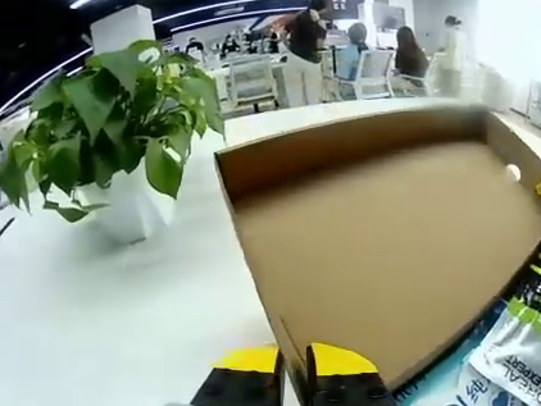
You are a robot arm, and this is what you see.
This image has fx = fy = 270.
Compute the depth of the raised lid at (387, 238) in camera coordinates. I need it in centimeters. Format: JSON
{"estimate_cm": 17.8}

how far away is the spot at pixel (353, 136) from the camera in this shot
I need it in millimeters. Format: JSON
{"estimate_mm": 216}

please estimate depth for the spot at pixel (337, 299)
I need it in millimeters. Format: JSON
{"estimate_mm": 153}

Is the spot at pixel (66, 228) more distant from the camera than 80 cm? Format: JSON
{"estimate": false}

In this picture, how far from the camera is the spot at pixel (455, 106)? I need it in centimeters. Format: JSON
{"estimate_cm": 23.5}

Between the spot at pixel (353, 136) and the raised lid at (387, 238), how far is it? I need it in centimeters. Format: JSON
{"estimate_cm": 9.1}

